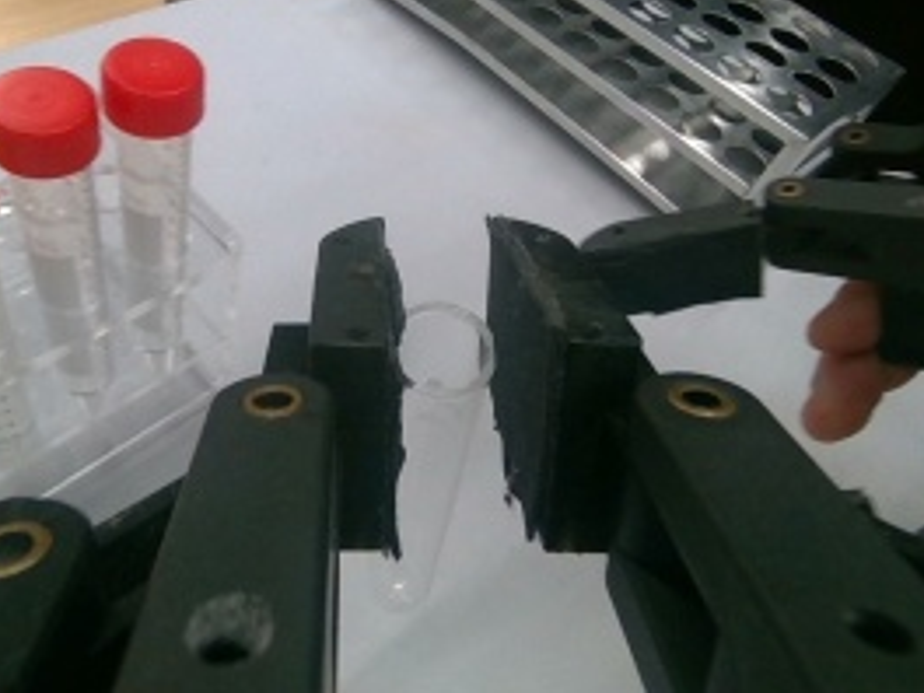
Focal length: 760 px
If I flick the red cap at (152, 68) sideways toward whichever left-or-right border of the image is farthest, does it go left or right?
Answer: right
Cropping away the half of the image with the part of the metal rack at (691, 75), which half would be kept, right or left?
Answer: left
